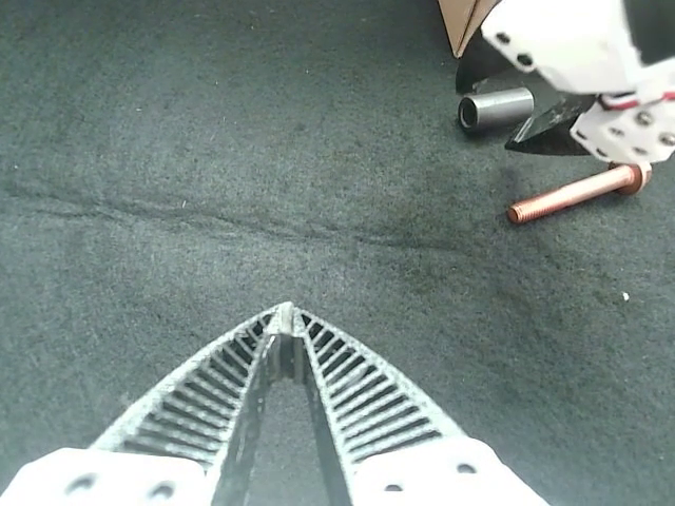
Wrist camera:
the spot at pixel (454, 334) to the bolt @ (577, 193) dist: 9.3 cm.
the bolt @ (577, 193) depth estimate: 21.9 cm.
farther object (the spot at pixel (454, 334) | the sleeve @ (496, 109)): The sleeve @ (496, 109).
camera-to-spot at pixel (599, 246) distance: 21.8 cm.
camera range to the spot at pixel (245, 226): 19.3 cm.
